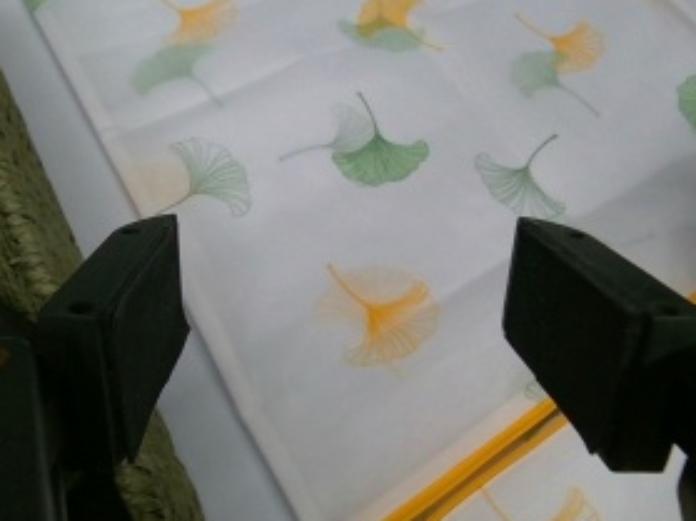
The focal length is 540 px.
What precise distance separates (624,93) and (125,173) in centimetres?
31.4

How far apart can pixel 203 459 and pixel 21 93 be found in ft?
0.758

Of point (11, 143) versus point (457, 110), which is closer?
point (11, 143)

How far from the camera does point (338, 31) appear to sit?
351 mm

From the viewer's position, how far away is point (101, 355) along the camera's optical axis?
6.9 cm

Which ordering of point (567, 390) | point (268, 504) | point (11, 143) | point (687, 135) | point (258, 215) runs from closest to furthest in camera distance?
point (567, 390)
point (11, 143)
point (268, 504)
point (258, 215)
point (687, 135)

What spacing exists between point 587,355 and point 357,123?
25.7 cm

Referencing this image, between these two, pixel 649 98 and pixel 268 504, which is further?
pixel 649 98

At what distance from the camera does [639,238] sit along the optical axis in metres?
0.312

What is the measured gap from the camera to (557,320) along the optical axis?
0.092m

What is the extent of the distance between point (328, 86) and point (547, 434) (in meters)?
0.227

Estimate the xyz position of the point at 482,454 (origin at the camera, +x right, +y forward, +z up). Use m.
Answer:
(0.060, 0.250, -0.088)

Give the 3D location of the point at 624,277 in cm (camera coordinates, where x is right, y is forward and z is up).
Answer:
(4.1, 8.4, -0.3)

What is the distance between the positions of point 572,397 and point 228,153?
9.77 inches

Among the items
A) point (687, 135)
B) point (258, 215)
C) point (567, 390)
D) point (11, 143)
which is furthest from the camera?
point (687, 135)

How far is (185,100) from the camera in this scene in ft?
1.018

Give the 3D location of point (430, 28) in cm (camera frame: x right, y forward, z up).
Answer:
(5.4, 36.3, 15.5)

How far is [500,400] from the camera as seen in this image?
0.859ft

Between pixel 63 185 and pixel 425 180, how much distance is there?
19.7cm

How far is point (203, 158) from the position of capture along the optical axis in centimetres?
29.5

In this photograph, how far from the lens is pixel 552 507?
0.245 meters

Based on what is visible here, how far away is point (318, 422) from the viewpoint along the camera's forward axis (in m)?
0.246

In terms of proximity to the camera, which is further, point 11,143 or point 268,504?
point 268,504
